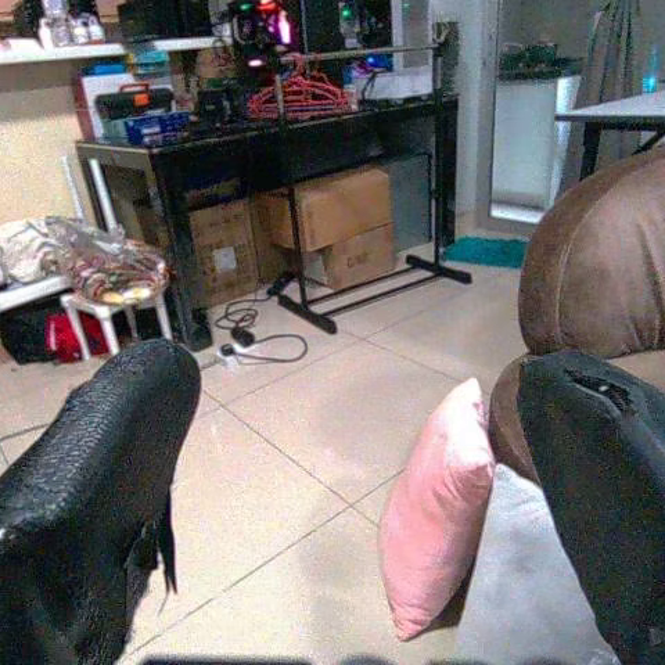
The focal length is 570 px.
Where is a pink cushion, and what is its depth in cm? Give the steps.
Pixel: (431, 522)
Endpoints: (400, 637), (474, 379)
Apparent size = sqrt((474 - 400)^2 + (637 - 379)^2) = 268 px
True size ≈ 46.1 cm
Depth = focal length * true size / apparent size = 570 * 46.1 / 268 = 98.0 cm
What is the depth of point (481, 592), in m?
0.71
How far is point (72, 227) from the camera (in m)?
1.79
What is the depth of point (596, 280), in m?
0.94
